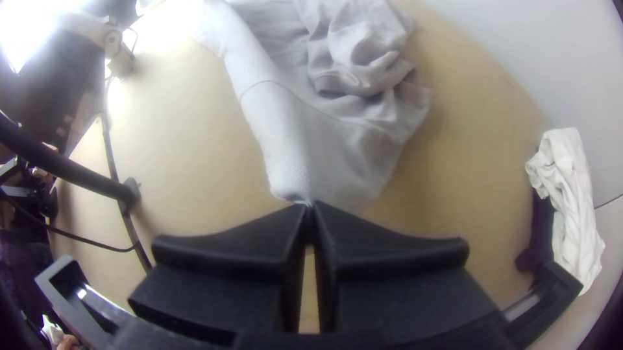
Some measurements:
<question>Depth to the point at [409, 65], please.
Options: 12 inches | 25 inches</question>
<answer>12 inches</answer>
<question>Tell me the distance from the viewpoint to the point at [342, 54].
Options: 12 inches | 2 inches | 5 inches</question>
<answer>12 inches</answer>
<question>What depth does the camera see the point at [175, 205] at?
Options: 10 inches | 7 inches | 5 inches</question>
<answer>10 inches</answer>
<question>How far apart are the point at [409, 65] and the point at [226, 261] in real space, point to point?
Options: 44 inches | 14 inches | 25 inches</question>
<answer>14 inches</answer>
